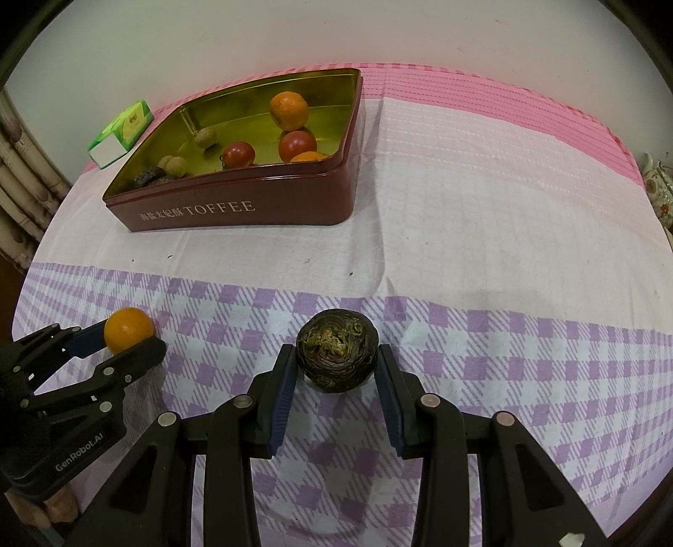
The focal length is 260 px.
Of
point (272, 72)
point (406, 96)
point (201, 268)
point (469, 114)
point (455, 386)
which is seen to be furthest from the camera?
point (272, 72)

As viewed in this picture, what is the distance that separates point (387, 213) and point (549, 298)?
12.5 cm

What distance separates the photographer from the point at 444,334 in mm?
127

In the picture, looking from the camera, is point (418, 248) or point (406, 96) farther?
point (406, 96)

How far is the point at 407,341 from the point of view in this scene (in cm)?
12.2

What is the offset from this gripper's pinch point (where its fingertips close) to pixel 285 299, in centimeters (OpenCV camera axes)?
(-3.0, -2.9, 2.0)

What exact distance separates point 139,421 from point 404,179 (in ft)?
0.86

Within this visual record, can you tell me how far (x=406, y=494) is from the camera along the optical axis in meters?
0.09

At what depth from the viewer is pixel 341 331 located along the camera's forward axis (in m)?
0.11

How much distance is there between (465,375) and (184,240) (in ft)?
0.71

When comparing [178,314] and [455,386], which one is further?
[178,314]

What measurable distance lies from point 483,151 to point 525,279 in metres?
0.13

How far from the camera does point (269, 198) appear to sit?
0.492ft

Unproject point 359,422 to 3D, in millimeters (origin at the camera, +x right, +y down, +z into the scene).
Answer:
(12, 66, 115)

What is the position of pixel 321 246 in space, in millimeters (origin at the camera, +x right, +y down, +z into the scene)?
(-9, -25, 162)

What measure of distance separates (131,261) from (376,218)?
21.7cm

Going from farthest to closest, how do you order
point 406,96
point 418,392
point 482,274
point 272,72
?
point 272,72 > point 406,96 > point 482,274 > point 418,392

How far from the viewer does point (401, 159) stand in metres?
0.19

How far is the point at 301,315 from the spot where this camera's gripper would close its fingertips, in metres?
0.03

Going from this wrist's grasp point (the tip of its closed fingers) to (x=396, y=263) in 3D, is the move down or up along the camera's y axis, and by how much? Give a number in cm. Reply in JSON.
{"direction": "up", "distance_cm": 5.0}

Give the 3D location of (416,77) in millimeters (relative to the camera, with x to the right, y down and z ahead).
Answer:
(117, -301, 270)

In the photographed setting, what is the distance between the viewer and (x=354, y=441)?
111mm

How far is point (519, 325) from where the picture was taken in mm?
123

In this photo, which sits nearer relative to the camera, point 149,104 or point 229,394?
point 229,394

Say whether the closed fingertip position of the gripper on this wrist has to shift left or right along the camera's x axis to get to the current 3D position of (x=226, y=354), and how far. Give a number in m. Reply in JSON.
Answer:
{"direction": "left", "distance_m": 0.065}

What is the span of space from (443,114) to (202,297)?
0.955ft

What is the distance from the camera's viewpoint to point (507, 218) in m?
0.15
